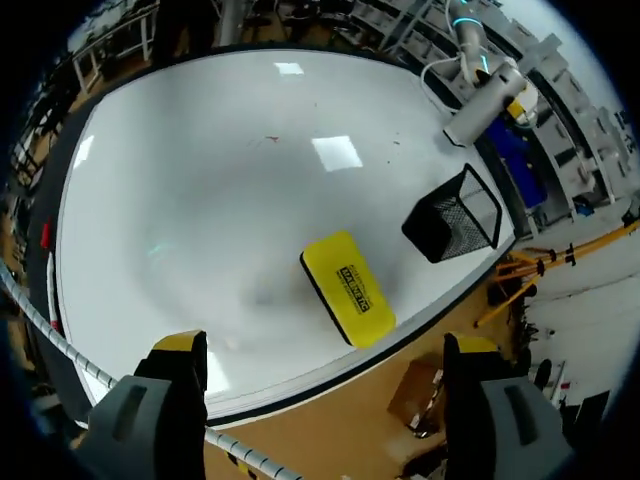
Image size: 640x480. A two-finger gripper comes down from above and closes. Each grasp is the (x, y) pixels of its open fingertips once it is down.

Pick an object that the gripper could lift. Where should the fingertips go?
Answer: [[318, 328], [378, 274]]

